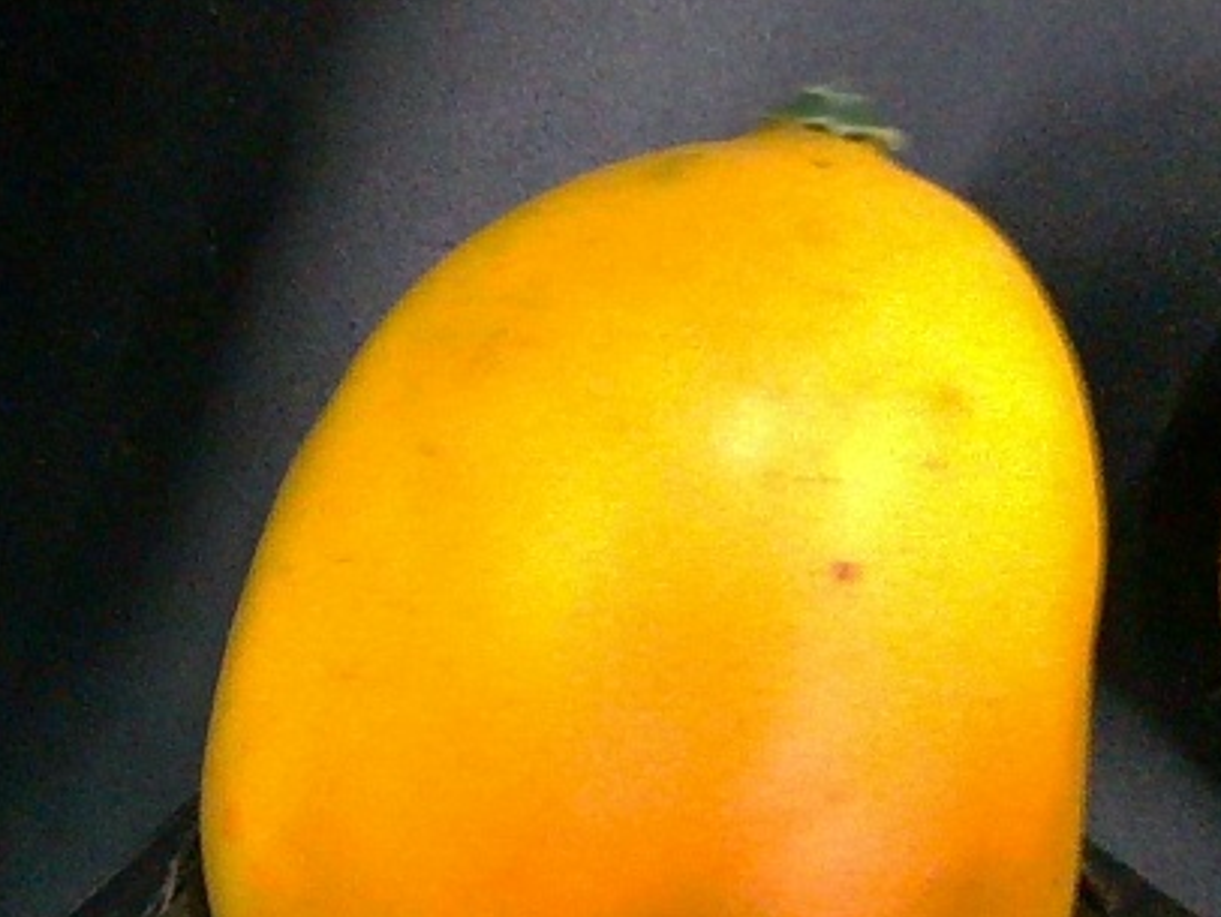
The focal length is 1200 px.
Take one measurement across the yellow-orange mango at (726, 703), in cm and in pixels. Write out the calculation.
Actual size ≈ 5.6 cm
Edge pixels: (218, 703), (1090, 703)
Size in pixels = 1090 - 218 = 872 px
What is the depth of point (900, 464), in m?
0.066
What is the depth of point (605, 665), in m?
0.066
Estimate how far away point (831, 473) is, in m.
0.066
